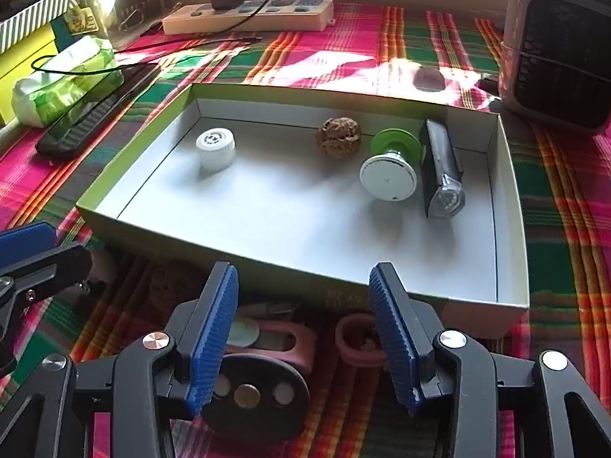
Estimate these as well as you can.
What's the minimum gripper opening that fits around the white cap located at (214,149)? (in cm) ~2.6 cm.
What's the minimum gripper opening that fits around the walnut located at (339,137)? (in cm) ~2.9 cm.
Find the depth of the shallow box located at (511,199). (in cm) ~16.6 cm.
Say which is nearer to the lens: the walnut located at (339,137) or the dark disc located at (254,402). The dark disc.
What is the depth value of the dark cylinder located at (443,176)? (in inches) ~7.3 in.
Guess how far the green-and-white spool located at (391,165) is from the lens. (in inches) ~7.6 in.
